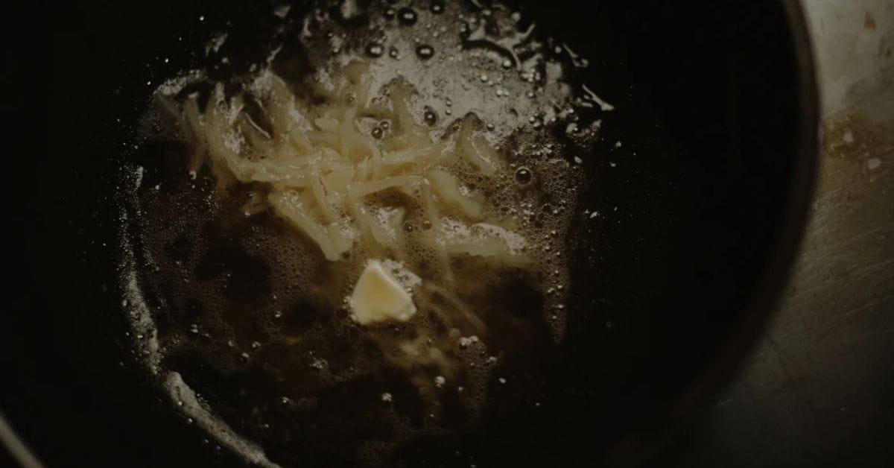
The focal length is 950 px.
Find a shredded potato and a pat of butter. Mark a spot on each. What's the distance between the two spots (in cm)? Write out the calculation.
Shredded potato: pixel (347, 165), depth ≈ 27.9 cm
Pat of butter: pixel (380, 297), depth ≈ 27.2 cm
Gap in the image plane ≈ 4.0 cm
Depth gap = 27.9 − 27.2 = 0.7 cm
Total distance = √(gap in the image plane² + depth gap²) = √(4.0² + 0.7²) = 4.1 cm
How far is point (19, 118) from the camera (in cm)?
27.1
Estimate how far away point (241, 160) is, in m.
0.283
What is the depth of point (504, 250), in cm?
27.3
